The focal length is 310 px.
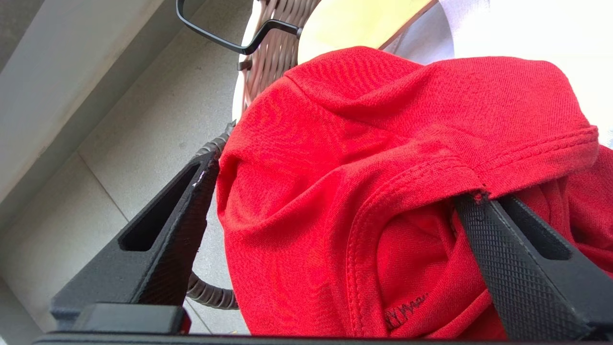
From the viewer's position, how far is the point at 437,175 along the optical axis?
0.306 feet

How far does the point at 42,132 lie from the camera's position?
0.58 meters

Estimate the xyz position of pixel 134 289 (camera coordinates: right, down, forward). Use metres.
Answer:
(-0.038, 0.024, 0.068)

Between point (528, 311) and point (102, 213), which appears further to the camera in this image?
point (102, 213)

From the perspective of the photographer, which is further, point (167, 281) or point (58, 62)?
point (58, 62)

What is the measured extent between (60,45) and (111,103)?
0.723ft

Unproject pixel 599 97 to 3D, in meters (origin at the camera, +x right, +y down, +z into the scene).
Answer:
(0.131, -0.036, 0.138)

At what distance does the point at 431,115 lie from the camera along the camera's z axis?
10.9 centimetres

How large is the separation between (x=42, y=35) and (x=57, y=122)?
0.24 meters

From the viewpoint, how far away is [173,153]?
63.3 centimetres

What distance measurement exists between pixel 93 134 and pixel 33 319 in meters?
0.70

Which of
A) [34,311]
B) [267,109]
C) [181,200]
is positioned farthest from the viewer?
[34,311]

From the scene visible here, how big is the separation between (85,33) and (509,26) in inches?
20.47

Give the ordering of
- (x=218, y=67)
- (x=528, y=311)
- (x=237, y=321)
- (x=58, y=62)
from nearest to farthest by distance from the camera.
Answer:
1. (x=528, y=311)
2. (x=58, y=62)
3. (x=218, y=67)
4. (x=237, y=321)

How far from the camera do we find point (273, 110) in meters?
0.12

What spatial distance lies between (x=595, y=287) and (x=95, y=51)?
2.005 ft

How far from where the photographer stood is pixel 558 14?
145mm

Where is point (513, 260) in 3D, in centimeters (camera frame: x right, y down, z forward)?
(5.4, 2.1, 8.0)

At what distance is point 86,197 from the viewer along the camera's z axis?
29.12 inches

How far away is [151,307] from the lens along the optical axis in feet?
0.21

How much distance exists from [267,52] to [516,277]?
18.2 centimetres

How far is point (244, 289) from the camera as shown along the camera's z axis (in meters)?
0.13

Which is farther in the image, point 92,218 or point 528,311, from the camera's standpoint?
point 92,218
